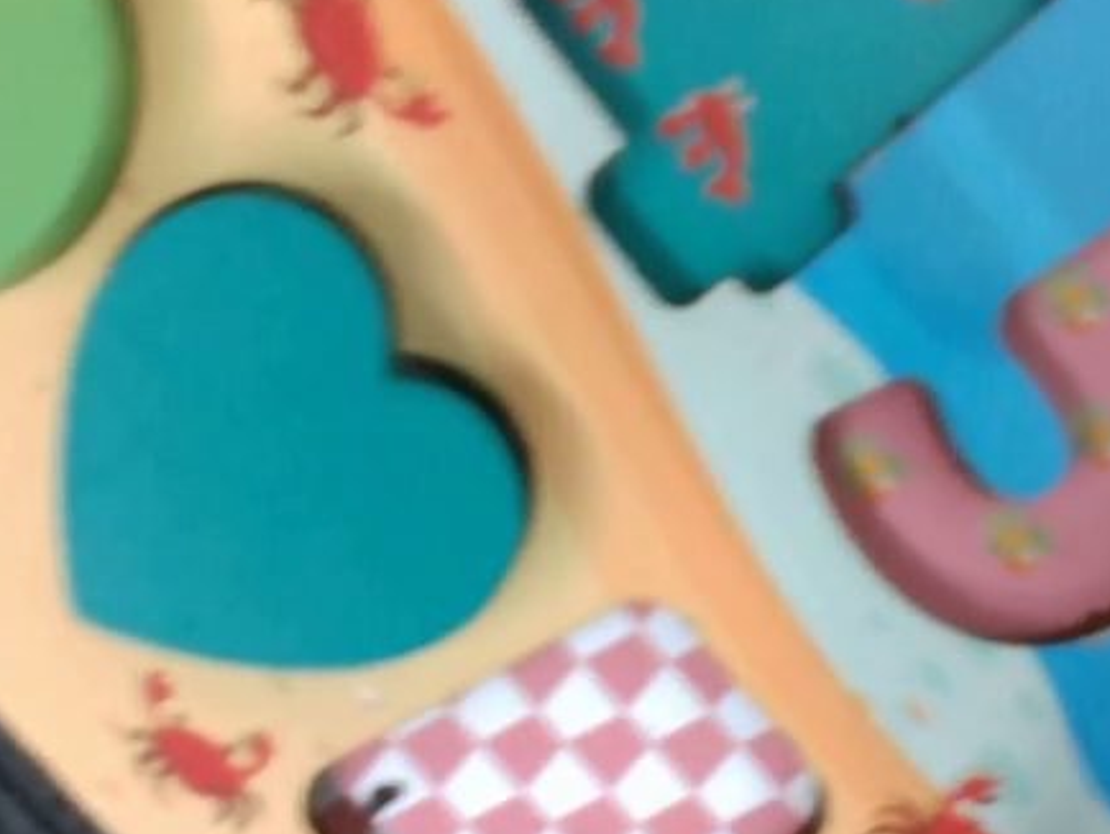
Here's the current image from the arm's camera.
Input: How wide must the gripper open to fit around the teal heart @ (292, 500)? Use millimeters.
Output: 32 millimeters
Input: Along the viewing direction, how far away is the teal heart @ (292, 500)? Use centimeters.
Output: 11.4 centimeters
